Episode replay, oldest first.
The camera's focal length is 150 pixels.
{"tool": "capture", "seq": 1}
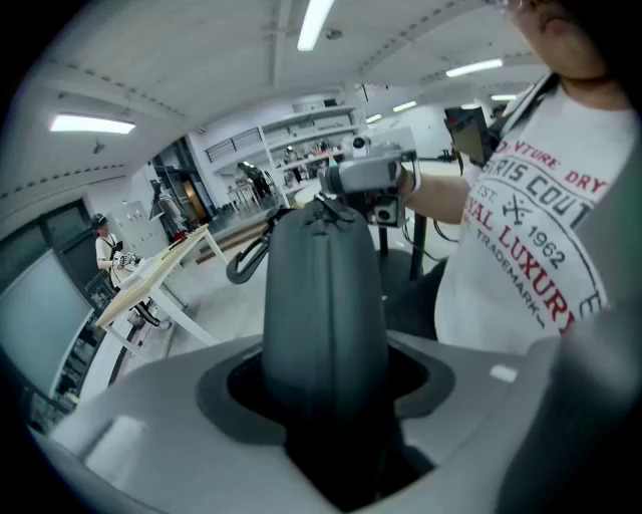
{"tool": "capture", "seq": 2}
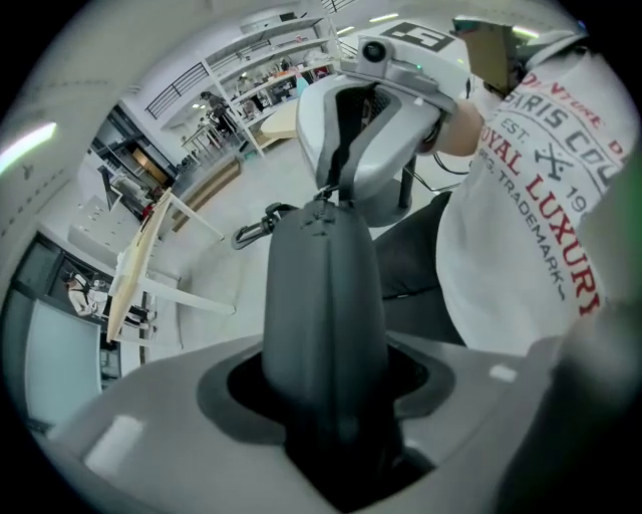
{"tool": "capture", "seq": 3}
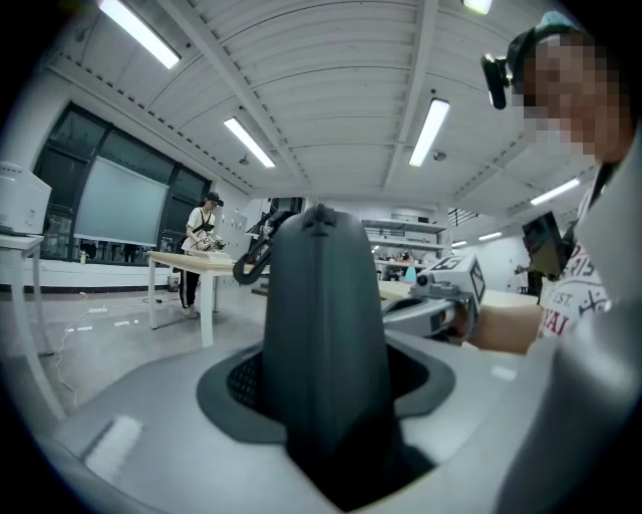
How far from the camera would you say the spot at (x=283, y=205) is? about 4459 millimetres
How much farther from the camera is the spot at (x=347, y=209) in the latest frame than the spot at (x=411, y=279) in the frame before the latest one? 3723 millimetres
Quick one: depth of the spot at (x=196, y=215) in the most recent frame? about 1471 millimetres
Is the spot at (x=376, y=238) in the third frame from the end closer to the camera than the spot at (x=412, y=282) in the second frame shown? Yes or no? no
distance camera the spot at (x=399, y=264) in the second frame about 337 millimetres
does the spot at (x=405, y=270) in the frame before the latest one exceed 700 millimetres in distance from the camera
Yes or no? no
